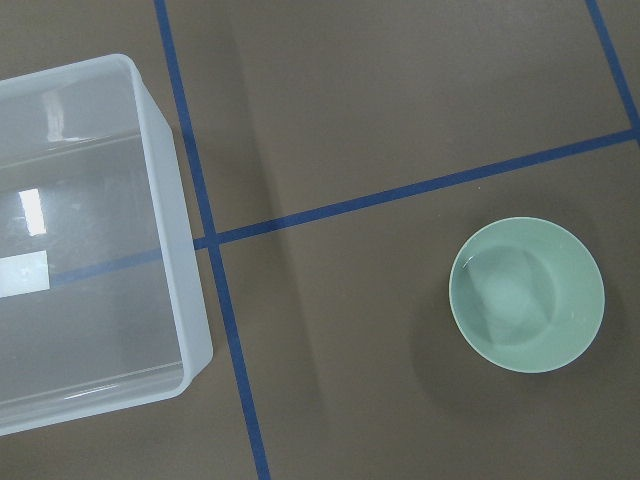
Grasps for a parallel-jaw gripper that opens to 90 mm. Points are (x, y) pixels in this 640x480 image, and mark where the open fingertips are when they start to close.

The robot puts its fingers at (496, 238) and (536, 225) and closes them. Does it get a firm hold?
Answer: No

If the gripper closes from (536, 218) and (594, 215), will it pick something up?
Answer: No

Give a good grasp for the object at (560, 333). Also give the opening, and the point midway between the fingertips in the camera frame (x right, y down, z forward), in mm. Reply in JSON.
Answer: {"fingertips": [[508, 210], [514, 253]], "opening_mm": 37, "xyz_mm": [160, -9, 391]}

